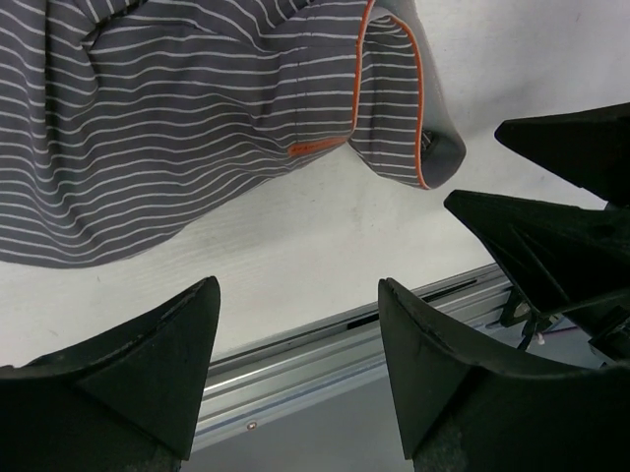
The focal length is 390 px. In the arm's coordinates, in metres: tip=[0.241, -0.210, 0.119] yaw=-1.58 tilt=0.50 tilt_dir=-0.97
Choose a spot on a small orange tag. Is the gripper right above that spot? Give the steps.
Small orange tag: pixel (305, 147)
Going straight down, the gripper lands at: (242, 188)
Offset right in the image ~ 0.026 m
Offset up in the image ~ 0.030 m
Image right, in the arm's axes = (cos(yaw), sin(yaw)) = (cos(-1.58), sin(-1.58)) = (-0.009, -1.000)
Image up, in the arm's axes = (-sin(yaw), cos(yaw)) = (1.000, -0.009)
Move = offset right * image right + offset up * image up = 0.026 * (-0.009, -1.000) + 0.030 * (1.000, -0.009) = (0.030, -0.026) m
New position = tip + move = (0.241, -0.210) + (0.030, -0.026) = (0.271, -0.236) m
Distance to move = sqrt(0.030**2 + (-0.026)**2) = 0.040 m
Lined up (within 0.02 m)? 0.040 >= 0.02, so no
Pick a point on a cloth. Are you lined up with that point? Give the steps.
Cloth: pixel (148, 112)
Going straight down, the gripper lands at: (242, 188)
Offset right in the image ~ -0.039 m
Offset up in the image ~ 0.049 m
Image right, in the arm's axes = (cos(yaw), sin(yaw)) = (cos(-1.58), sin(-1.58)) = (-0.009, -1.000)
Image up, in the arm's axes = (-sin(yaw), cos(yaw)) = (1.000, -0.009)
Move = offset right * image right + offset up * image up = -0.039 * (-0.009, -1.000) + 0.049 * (1.000, -0.009) = (0.049, 0.039) m
New position = tip + move = (0.241, -0.210) + (0.049, 0.039) = (0.290, -0.171) m
Distance to move = sqrt(0.049**2 + 0.039**2) = 0.063 m
Lined up (within 0.02 m)? 0.063 >= 0.02, so no
